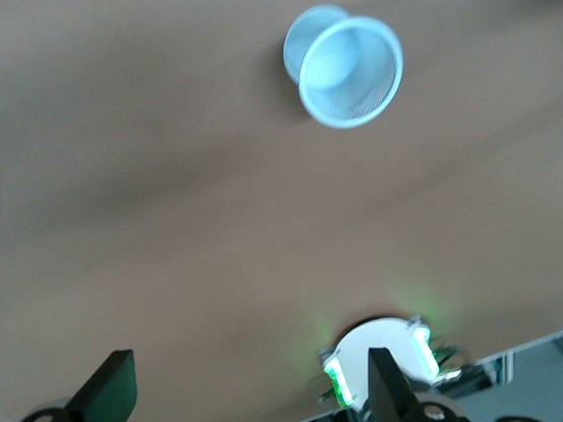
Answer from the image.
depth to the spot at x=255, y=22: 38.7 cm
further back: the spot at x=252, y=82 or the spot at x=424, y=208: the spot at x=424, y=208
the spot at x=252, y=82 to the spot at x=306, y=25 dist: 8.1 cm
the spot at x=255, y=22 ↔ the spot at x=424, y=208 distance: 33.2 cm
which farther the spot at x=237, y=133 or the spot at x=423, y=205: the spot at x=423, y=205
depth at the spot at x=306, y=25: 37.6 cm
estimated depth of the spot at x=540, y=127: 50.7 cm
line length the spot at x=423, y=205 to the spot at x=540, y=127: 17.5 cm
